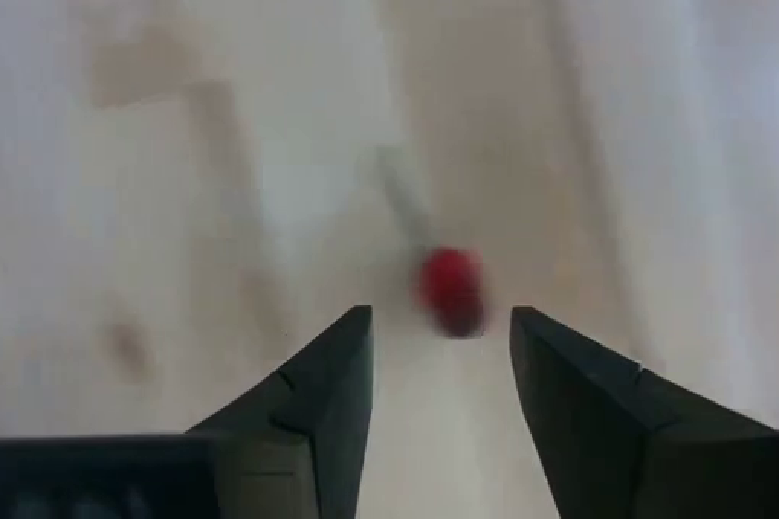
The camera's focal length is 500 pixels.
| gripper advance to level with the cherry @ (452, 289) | 2.8 centimetres |
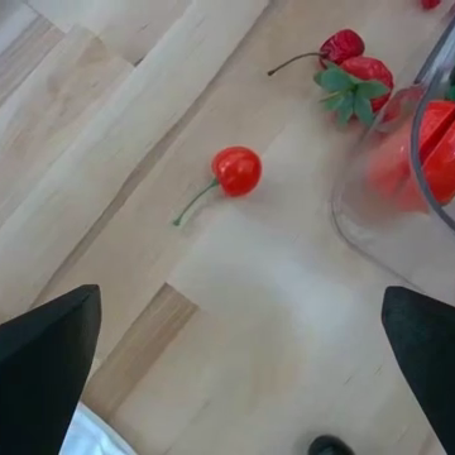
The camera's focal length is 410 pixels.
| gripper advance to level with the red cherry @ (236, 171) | 11.0 centimetres |
